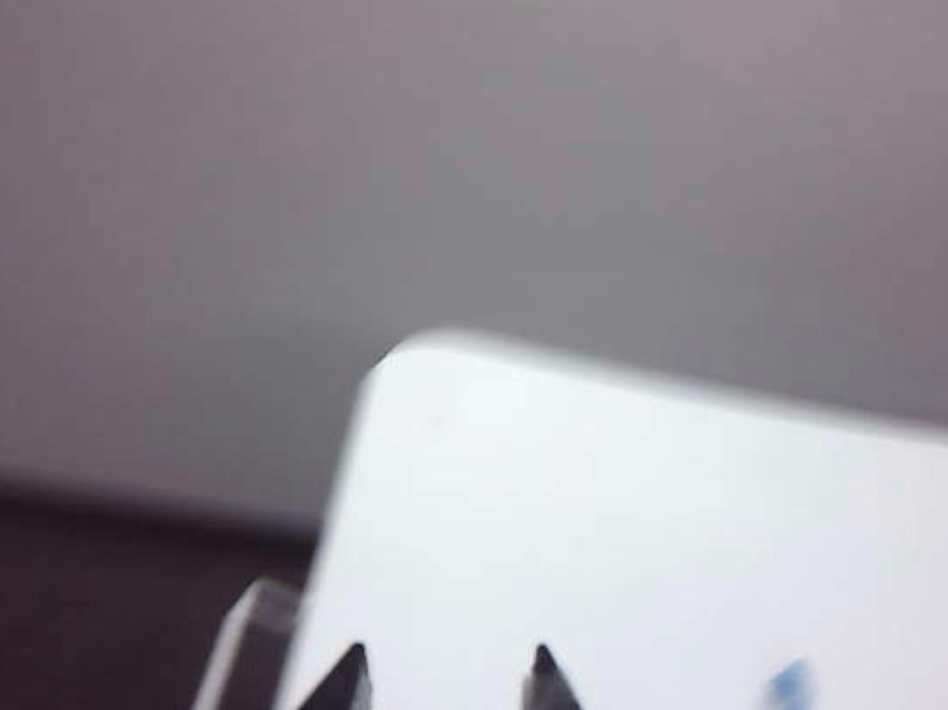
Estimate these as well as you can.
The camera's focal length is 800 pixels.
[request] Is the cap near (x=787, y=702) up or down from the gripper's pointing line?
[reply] It's down.
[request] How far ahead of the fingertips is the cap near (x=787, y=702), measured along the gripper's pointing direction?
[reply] 0.151 m.
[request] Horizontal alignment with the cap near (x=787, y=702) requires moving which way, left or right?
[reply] I'm going with right.
